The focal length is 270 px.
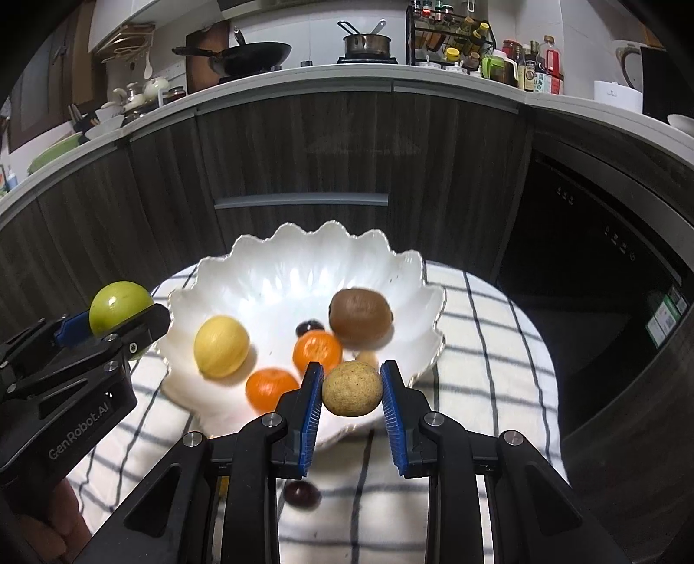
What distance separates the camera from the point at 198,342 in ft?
0.729

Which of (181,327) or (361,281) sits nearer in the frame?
(181,327)

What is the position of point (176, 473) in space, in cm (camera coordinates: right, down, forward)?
(-4.6, 4.6, 4.8)

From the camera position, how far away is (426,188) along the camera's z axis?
2.322ft

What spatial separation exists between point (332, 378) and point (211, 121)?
865mm

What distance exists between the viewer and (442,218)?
30.16 inches

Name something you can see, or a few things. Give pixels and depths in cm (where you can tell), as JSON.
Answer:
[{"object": "yellow lemon", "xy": [221, 346], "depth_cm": 22.3}, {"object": "kiwi", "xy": [359, 317], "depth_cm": 25.0}, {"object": "small tan round fruit", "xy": [352, 389], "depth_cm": 10.4}, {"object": "dark grape", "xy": [309, 326]}]

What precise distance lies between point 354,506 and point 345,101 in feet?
2.601

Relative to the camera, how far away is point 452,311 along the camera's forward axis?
1.052 ft

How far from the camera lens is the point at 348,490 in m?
0.175

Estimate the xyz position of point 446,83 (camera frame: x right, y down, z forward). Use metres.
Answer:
(0.240, -0.544, 0.475)

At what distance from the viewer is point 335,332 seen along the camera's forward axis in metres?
0.262

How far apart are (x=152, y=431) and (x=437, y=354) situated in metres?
0.288

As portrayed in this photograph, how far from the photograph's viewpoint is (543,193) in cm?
51.4

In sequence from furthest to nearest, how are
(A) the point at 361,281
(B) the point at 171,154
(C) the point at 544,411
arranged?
(B) the point at 171,154 → (A) the point at 361,281 → (C) the point at 544,411

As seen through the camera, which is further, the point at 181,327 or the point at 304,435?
the point at 181,327

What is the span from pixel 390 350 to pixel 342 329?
0.053m

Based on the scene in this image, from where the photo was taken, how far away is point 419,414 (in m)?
0.078
